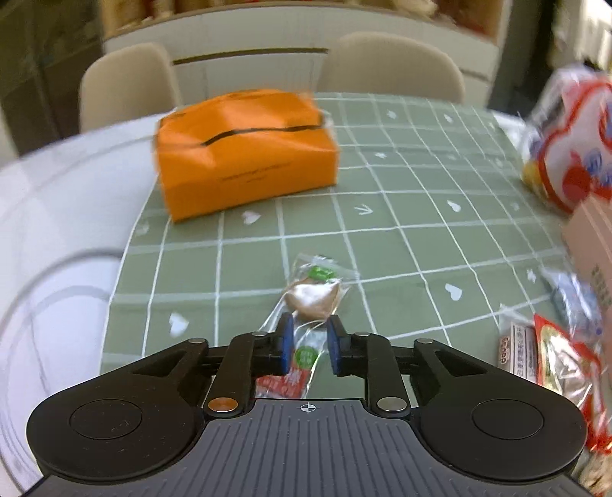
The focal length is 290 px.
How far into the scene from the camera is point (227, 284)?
0.640ft

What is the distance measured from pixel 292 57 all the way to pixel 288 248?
1.01 meters

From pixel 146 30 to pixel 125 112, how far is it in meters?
0.36

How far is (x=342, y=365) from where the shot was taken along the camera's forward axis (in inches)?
3.86

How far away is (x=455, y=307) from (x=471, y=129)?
34.0 centimetres

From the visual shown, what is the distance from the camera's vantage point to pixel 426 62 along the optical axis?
0.57 m

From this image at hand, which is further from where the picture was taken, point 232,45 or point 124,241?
point 232,45

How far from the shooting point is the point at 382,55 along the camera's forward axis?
1.905 feet

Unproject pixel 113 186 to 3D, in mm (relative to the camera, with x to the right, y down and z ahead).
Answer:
(-232, -79, 280)

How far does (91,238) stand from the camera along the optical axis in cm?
22.5

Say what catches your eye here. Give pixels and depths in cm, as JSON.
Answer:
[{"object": "green checked cloth", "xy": [402, 229], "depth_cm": 23.8}, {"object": "small candy packet", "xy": [311, 302], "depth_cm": 15.7}, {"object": "orange box", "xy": [245, 153], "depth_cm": 20.9}]

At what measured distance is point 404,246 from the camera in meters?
0.23

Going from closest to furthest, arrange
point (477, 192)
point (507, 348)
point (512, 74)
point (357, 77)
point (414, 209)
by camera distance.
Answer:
point (507, 348)
point (414, 209)
point (477, 192)
point (357, 77)
point (512, 74)

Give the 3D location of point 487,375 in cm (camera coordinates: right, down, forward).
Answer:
(5.3, 3.6, 6.6)

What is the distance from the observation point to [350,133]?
345 millimetres

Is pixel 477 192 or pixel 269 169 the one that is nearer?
pixel 269 169

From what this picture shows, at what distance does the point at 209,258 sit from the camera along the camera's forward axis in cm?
20.9

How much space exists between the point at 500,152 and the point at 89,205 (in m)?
0.57
